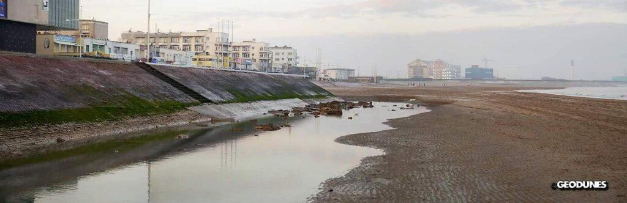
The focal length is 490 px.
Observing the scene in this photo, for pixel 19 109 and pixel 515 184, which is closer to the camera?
pixel 515 184

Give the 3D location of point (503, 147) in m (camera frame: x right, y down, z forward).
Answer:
(11.02, 2.65, 28.62)

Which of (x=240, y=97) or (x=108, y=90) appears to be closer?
(x=108, y=90)

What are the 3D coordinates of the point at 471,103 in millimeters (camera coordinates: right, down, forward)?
(25547, 346, 79438)

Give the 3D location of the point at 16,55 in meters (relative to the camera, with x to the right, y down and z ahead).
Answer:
(-23.15, -3.61, 38.41)

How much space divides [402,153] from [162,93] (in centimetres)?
2928

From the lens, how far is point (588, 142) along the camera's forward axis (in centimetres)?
3020

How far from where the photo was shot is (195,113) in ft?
151

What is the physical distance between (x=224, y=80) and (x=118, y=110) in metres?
32.8

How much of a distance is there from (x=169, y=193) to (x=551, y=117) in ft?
145

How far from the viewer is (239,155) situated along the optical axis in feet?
86.0

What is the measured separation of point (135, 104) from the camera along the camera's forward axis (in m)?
40.9

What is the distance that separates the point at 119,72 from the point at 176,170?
30.5 m

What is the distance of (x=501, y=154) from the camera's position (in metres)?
25.8

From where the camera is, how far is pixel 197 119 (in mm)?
44719

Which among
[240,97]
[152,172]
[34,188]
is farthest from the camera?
[240,97]

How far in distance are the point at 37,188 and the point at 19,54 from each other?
2624 centimetres

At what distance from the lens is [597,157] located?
2444 cm

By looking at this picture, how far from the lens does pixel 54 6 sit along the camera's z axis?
6450 cm

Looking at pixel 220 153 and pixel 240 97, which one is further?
pixel 240 97

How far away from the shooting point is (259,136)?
115 feet

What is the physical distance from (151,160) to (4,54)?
69.5 ft

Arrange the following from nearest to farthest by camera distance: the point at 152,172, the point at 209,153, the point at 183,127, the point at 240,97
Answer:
the point at 152,172 < the point at 209,153 < the point at 183,127 < the point at 240,97
